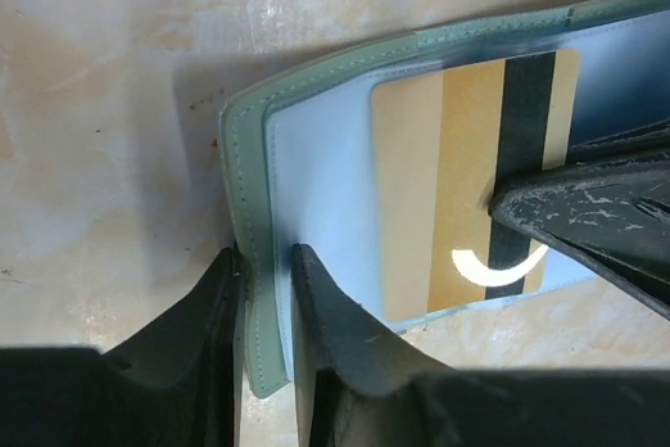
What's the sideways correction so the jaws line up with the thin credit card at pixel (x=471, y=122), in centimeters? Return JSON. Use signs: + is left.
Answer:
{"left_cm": -5.5}
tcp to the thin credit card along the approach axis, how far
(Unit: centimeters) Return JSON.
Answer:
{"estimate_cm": 2.7}
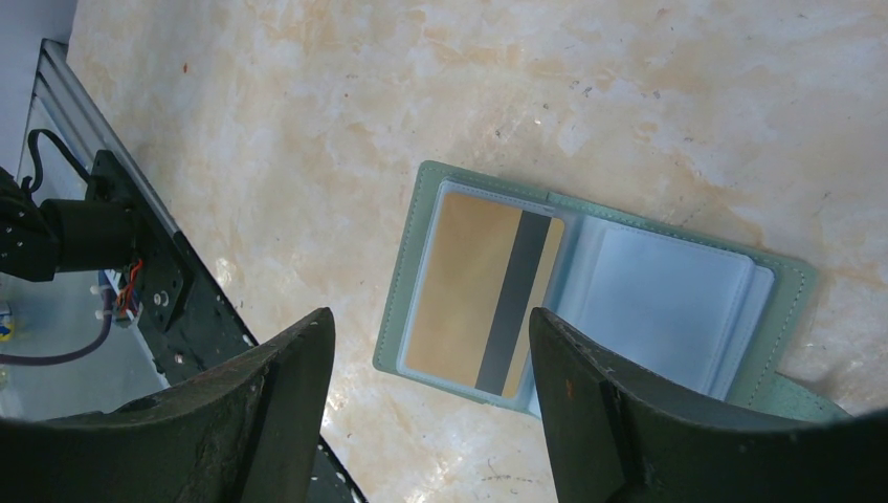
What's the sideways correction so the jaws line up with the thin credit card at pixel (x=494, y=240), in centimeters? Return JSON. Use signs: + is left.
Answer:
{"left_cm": -2.6}
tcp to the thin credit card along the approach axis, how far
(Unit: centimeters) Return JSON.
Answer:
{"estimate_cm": 5.3}
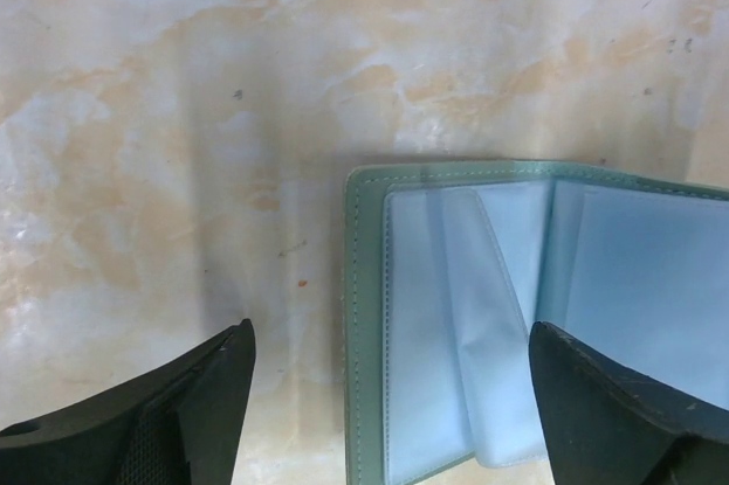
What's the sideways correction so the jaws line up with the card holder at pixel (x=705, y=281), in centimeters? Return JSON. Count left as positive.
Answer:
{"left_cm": -8.4}
